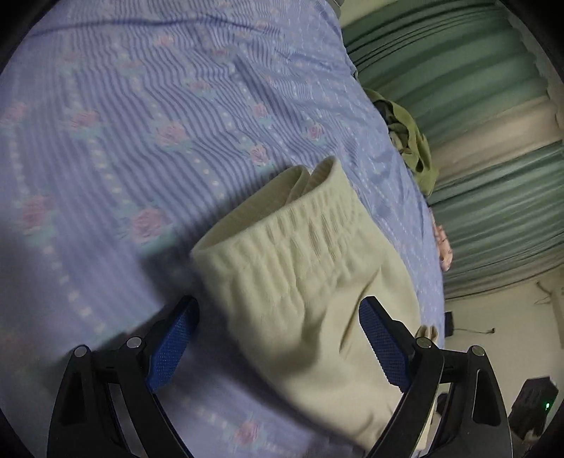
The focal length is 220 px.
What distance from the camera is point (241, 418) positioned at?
9.0cm

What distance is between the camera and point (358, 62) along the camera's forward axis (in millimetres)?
1378

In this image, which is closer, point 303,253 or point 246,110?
point 303,253

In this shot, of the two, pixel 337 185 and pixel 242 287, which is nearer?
pixel 242 287

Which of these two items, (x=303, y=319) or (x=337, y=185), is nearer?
(x=303, y=319)

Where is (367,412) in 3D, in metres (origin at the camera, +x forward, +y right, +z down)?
(0.150, 0.087, 0.171)

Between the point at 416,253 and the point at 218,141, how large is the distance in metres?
0.435

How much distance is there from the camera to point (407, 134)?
852 millimetres

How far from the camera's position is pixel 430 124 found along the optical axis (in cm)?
140.0

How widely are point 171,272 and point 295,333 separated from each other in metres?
0.069

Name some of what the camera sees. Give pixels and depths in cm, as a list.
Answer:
- elastic waistband (282, 226): 10.0 cm

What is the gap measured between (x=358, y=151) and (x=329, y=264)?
0.238 metres

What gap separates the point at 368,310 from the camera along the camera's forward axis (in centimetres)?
9.9

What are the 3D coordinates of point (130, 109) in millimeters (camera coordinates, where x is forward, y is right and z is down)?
(96, -95, -84)

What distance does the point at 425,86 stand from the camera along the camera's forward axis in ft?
4.015

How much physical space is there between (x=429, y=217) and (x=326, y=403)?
4.058 feet

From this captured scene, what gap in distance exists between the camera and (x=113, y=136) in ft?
0.284

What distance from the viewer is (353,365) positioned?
146 millimetres
